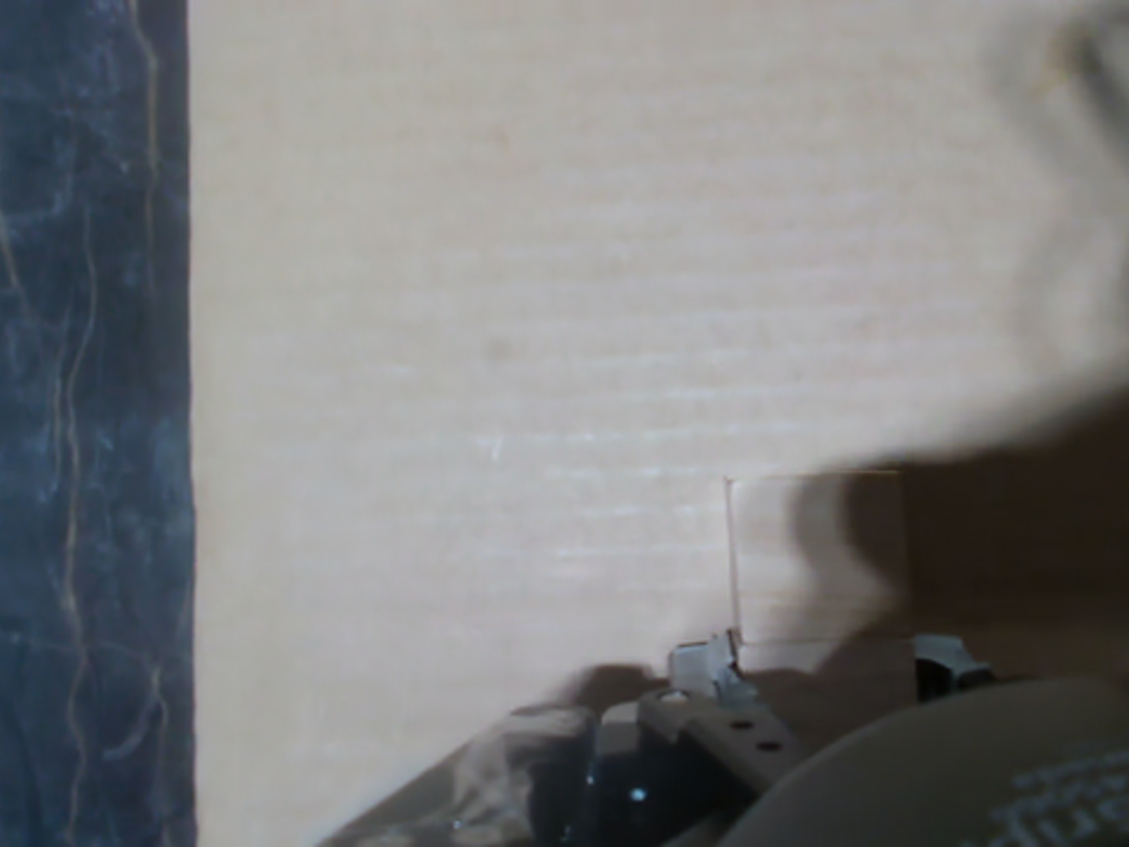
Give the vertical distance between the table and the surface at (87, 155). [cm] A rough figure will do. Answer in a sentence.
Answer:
Measured up from the table, the surface at (87, 155) is at 0 cm.
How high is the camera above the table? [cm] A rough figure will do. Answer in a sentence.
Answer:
The camera is 22 cm above the table.
